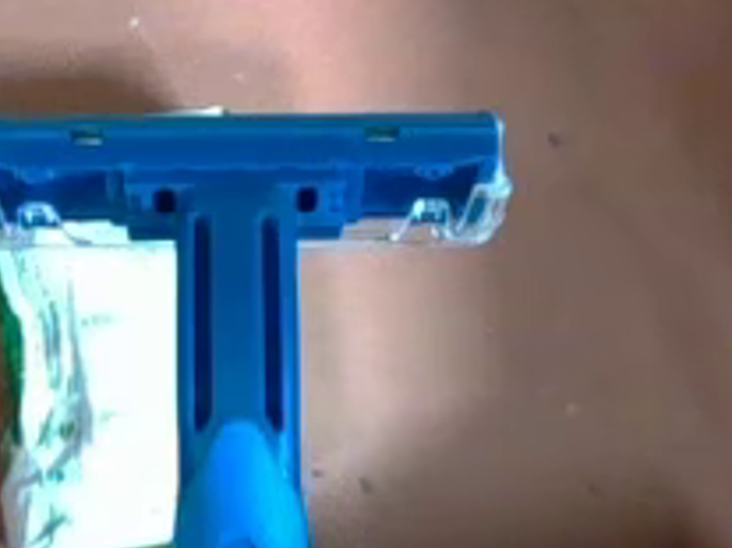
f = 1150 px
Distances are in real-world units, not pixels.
How far are the spot at pixel (422, 281) and the spot at pixel (585, 546) from each other?
Answer:
Approx. 7.4 centimetres
Determine whether the spot at pixel (327, 146) is positioned at a distance of less than 20 centimetres from the camera. Answer yes or no.
Answer:
Yes
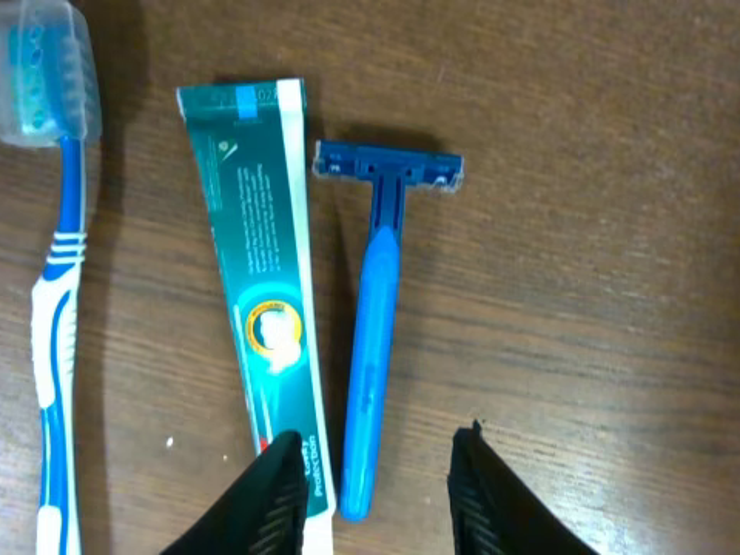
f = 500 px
How far are the spot at pixel (380, 230) and the spot at pixel (164, 518) from each other?
Answer:
Approx. 11.6 centimetres
Determine whether the spot at pixel (119, 373) is positioned at a distance of less than 28 centimetres from the camera. Answer yes or no.
Answer:
Yes
